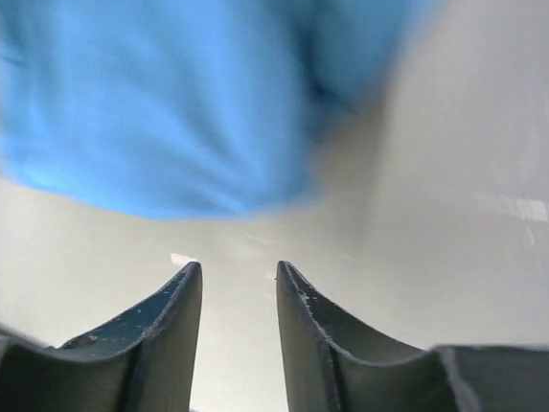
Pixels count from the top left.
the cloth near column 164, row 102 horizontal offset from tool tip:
left by 4 cm
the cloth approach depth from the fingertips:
9 cm
